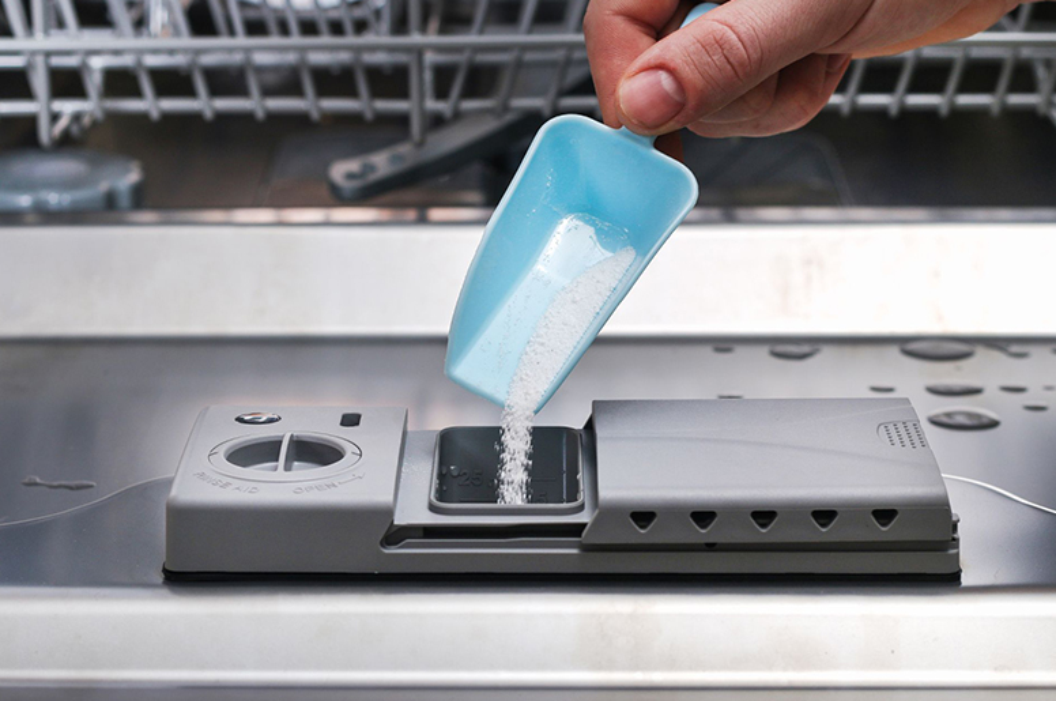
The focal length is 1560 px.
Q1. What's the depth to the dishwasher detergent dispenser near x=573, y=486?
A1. ~0.452 m

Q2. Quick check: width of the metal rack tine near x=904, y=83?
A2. ~0.004 m

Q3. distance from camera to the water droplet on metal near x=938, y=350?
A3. ~0.568 m

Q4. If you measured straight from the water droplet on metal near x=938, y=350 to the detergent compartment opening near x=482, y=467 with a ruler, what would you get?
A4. ~0.200 m

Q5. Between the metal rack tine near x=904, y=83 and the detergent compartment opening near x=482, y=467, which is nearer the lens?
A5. the detergent compartment opening

